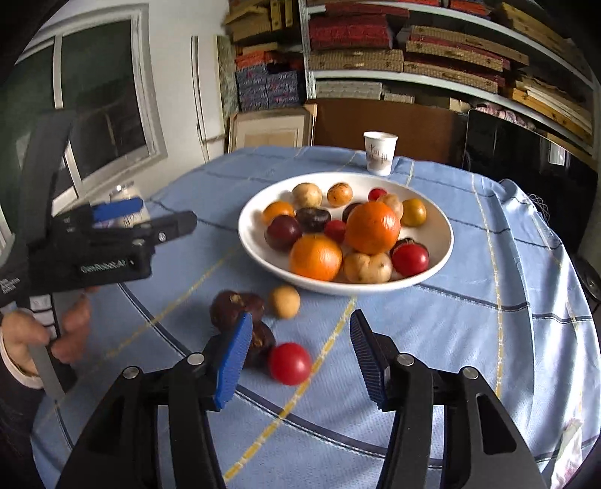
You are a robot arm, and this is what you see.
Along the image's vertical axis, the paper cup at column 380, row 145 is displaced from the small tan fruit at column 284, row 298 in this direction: up.
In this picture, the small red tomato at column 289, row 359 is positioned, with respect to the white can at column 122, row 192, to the right.
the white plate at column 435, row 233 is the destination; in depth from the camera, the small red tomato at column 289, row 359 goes farther
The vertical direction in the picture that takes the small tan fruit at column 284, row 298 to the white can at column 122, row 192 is up.
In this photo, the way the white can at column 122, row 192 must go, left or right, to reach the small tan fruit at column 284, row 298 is right.
